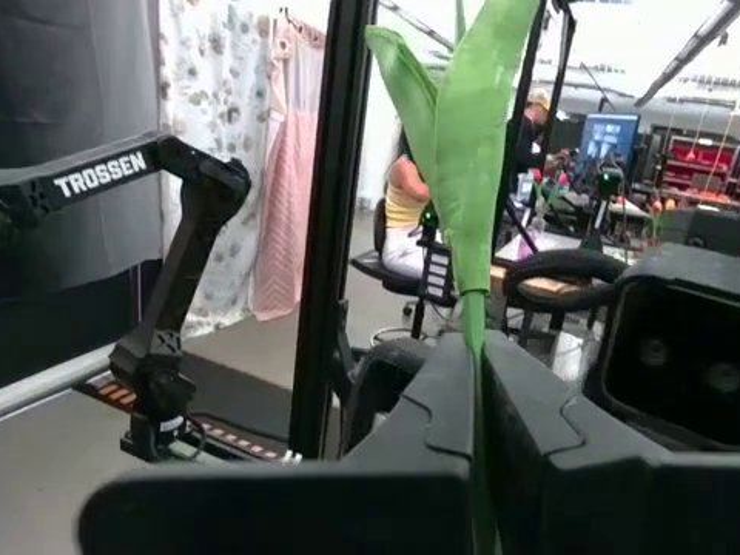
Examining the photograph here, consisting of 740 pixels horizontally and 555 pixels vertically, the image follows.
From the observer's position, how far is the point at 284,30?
2.952 m

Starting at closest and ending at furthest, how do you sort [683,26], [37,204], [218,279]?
[37,204]
[218,279]
[683,26]

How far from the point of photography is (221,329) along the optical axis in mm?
3112

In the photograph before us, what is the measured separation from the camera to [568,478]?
0.053 m

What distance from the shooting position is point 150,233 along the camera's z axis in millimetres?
2567

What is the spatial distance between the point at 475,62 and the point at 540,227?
2675 mm

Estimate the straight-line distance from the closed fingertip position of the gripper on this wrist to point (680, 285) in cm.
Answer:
8.1

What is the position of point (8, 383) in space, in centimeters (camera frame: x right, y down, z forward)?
(-144.7, 42.6, 214.6)

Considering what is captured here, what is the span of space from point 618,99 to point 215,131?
12.278ft

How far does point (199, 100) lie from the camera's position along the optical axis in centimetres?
258.0

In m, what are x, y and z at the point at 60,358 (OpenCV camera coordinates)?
(-1.358, 0.358, 2.336)

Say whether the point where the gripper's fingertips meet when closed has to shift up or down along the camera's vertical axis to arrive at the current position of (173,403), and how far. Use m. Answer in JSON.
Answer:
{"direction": "down", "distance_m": 0.148}

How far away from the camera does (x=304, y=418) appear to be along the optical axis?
1.836 feet

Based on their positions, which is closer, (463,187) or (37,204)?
(463,187)

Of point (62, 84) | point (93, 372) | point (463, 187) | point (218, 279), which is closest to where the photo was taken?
point (463, 187)

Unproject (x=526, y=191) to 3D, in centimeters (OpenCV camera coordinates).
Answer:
(89.0, -48.5, 277.7)

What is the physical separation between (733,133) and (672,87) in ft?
2.369

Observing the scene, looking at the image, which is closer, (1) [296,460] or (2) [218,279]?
(1) [296,460]

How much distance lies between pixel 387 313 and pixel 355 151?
2.919 m

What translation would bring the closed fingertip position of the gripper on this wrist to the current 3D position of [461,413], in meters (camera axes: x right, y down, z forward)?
(-0.007, 0.001, -0.039)

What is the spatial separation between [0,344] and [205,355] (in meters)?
0.914

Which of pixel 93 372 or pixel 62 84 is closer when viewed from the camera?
pixel 62 84

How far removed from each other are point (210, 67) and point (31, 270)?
4.148 ft

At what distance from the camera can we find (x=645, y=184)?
4844 mm

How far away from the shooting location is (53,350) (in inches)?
90.34

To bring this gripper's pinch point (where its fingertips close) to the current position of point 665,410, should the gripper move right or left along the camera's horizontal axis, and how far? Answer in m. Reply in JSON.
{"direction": "right", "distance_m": 0.072}

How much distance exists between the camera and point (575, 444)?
0.193 feet
